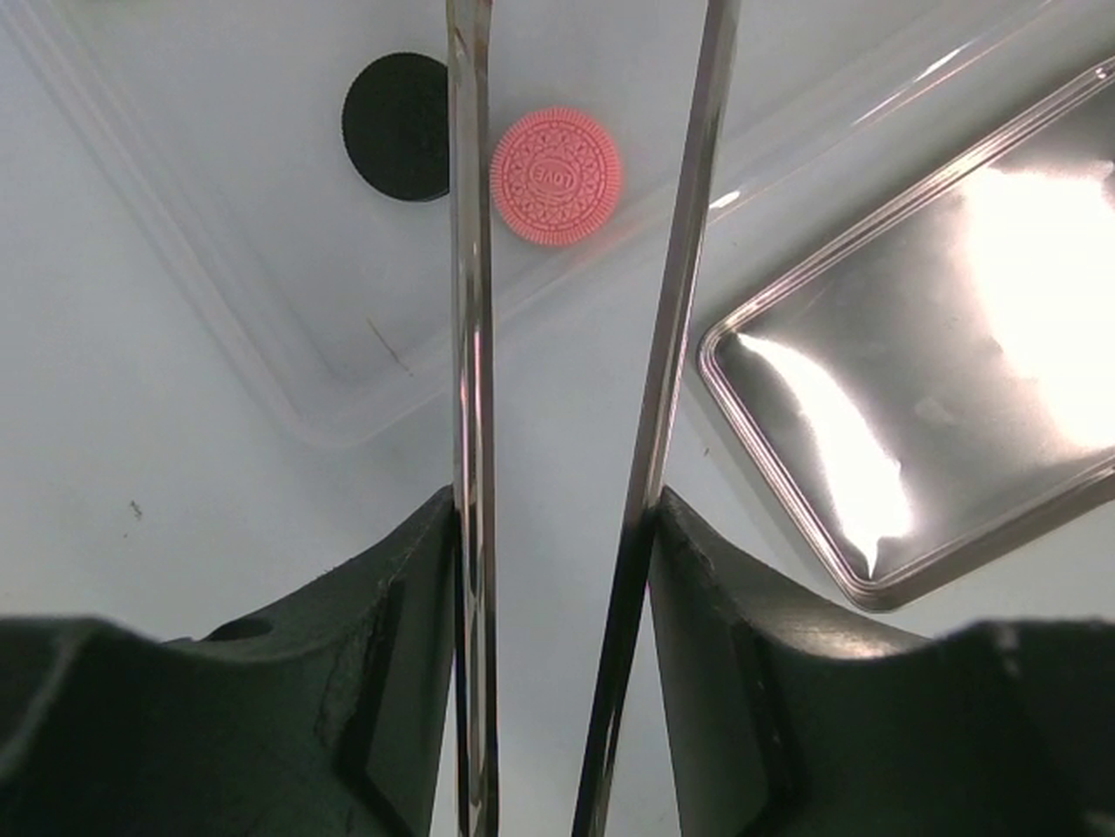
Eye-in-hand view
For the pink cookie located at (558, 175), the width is 44mm.
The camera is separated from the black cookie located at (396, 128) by 224mm.
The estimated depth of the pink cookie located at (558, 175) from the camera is 225mm.
